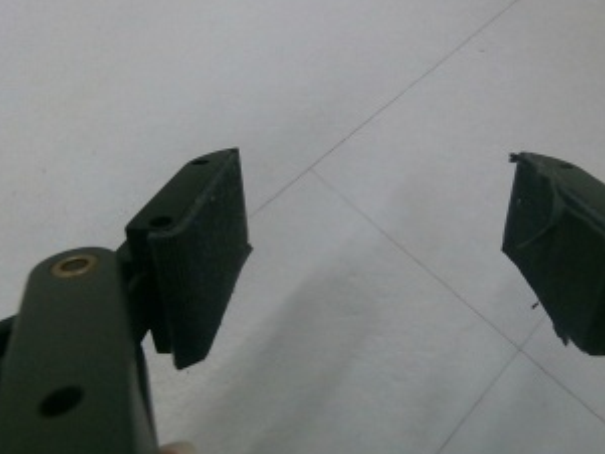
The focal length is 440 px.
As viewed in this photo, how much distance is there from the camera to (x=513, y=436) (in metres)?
0.115

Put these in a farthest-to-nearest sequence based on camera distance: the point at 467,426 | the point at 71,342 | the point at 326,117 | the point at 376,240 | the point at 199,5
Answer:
the point at 199,5 → the point at 326,117 → the point at 376,240 → the point at 467,426 → the point at 71,342

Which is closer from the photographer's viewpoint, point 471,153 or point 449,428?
point 449,428

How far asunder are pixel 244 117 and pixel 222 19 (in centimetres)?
6.0

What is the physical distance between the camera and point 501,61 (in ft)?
0.578

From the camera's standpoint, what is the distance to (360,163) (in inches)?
6.31

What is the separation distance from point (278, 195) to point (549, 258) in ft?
0.310

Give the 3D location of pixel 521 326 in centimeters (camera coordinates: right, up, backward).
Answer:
(6.8, -3.1, -12.8)

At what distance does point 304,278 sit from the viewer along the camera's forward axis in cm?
14.3

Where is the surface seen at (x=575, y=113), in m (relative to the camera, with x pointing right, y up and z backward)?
(0.108, 0.045, -0.161)

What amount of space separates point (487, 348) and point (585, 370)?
0.095 feet

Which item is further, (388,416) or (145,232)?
(388,416)

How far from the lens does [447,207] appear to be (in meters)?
0.149

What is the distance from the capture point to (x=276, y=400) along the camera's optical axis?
12.7 centimetres

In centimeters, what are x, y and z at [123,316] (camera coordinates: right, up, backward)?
(-2.7, -1.3, -6.8)

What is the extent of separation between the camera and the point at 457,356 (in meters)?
0.126

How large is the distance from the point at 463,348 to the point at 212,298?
7.8 centimetres

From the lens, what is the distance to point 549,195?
0.281 ft

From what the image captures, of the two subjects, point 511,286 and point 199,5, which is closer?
point 511,286

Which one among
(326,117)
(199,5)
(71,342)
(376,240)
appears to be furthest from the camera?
(199,5)

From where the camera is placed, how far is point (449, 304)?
134 millimetres

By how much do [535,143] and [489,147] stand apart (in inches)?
0.71

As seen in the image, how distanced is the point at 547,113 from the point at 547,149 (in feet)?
0.059
